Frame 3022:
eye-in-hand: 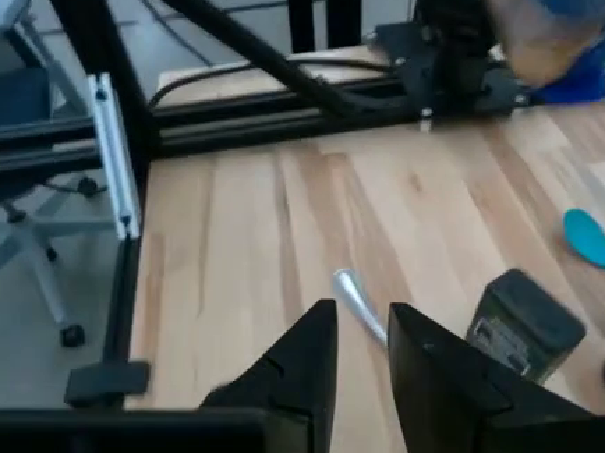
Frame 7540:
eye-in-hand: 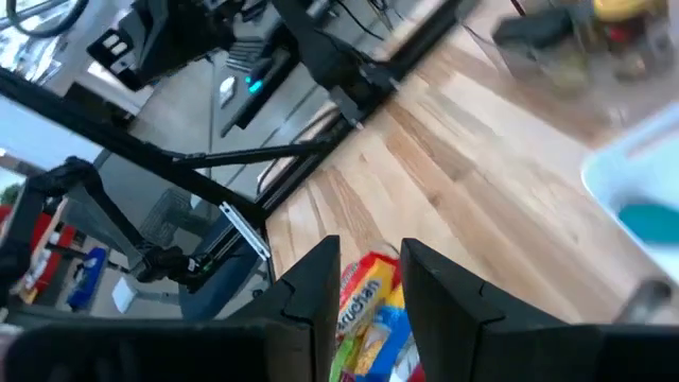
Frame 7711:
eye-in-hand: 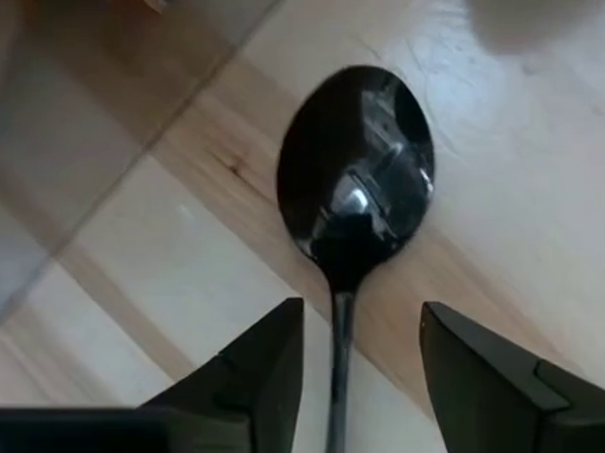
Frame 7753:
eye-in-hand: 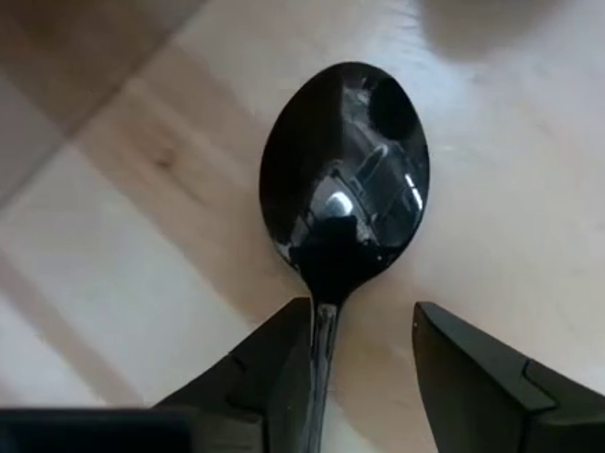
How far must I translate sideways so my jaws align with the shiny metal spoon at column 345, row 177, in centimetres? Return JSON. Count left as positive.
{"left_cm": 0.6}
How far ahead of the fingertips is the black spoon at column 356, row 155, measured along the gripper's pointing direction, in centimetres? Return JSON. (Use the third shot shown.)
{"value_cm": 1.9}
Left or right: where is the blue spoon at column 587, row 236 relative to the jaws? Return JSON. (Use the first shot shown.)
{"value": "right"}
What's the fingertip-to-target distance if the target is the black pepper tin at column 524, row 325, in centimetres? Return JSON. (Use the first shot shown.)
{"value_cm": 19.6}
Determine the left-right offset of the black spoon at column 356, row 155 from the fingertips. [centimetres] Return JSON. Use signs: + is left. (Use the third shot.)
{"left_cm": 0.2}
